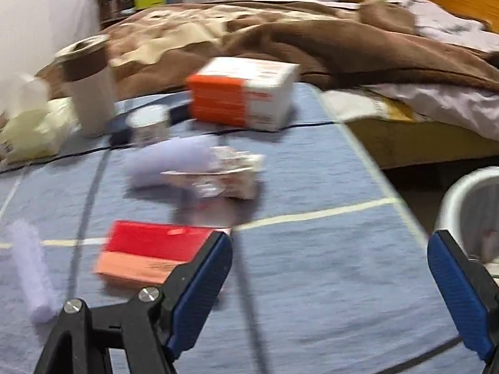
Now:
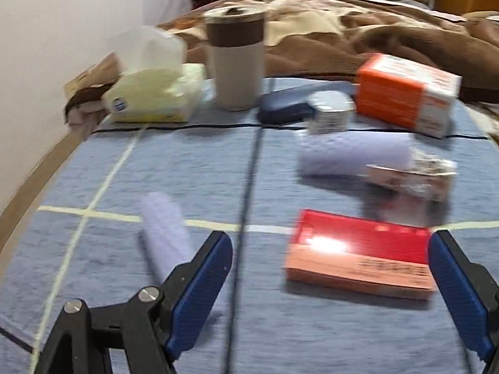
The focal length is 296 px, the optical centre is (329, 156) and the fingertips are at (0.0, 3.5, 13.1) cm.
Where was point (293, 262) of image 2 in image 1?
[101, 268]
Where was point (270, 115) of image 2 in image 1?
[117, 137]
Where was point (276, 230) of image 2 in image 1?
[102, 241]
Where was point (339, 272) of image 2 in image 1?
[132, 274]
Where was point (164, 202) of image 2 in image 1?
[26, 228]
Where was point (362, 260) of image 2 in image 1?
[151, 262]
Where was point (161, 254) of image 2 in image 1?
[27, 270]
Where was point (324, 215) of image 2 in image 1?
[130, 224]
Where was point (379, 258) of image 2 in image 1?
[165, 260]
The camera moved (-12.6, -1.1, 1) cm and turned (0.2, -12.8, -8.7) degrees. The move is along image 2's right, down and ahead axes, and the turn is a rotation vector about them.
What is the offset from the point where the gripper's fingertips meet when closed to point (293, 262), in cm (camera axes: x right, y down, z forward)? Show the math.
Match in image 1: (101, 268)
Lens distortion: too large to triangulate
Depth by eye ≈ 19.7 cm
Right of the camera ≈ -2.5 cm
Down from the camera ≈ 7.5 cm
From the fingertips = (right, down, depth) - fingertips = (-2.5, 7.5, 19.7) - (0.0, 3.5, 13.1) = (-2.5, 4.0, 6.6) cm
Would the fingertips close on that exact spot? no
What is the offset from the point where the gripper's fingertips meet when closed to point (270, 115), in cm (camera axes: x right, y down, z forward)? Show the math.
Match in image 1: (117, 137)
Lens distortion: too large to triangulate
Depth by eye ≈ 35.9 cm
Right of the camera = (x - centre x) * depth / focal length = (270 - 329) * 35.9 / 296 = -7.2 cm
Down from the camera = (y - centre y) * depth / focal length = (115 - 156) * 35.9 / 296 = -5.0 cm
From the fingertips = (right, down, depth) - fingertips = (-7.2, -5.0, 35.9) - (0.0, 3.5, 13.1) = (-7.2, -8.5, 22.8) cm
Would the fingertips close on that exact spot? no
